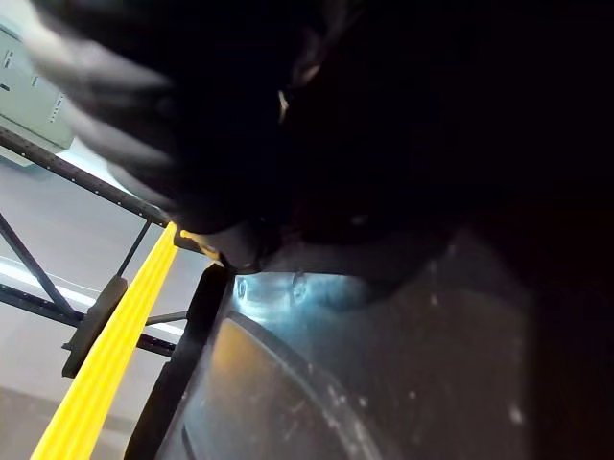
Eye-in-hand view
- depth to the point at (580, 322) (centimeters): 6.0
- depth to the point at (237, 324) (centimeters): 12.6
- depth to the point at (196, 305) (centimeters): 15.3
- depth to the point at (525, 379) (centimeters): 6.1
